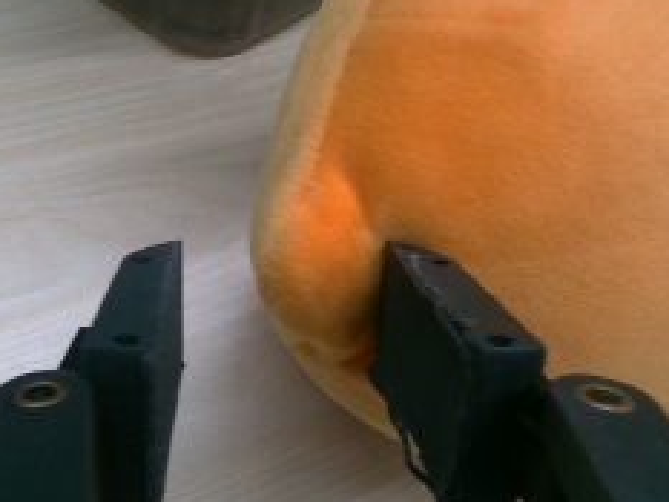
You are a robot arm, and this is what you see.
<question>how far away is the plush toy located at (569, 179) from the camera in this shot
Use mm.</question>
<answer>124 mm.</answer>
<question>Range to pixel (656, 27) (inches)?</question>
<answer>4.9 in.</answer>
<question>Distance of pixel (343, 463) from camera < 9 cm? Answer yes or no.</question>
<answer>No.</answer>
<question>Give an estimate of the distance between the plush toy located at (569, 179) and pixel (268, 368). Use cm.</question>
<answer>9.3 cm.</answer>
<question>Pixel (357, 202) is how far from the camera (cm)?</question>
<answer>10.8 cm.</answer>
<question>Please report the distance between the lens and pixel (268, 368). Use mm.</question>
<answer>177 mm.</answer>
